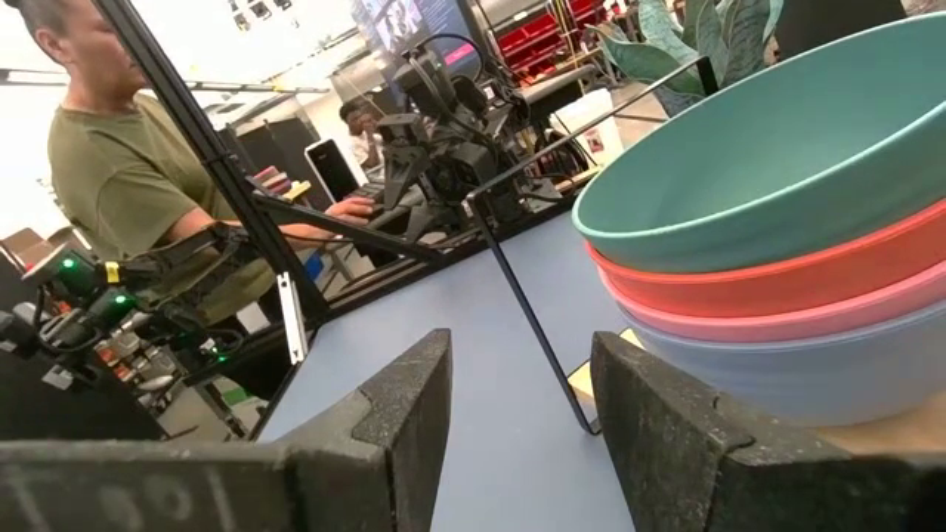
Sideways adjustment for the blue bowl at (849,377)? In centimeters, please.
12.0 cm to the right, more or less.
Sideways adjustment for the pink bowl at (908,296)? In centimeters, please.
12.4 cm to the right, more or less.
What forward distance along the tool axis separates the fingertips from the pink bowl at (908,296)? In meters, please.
Looks like 0.039 m.
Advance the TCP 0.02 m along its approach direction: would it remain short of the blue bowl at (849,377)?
yep
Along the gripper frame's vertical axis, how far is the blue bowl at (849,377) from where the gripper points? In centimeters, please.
The gripper should go 3.8 cm down.
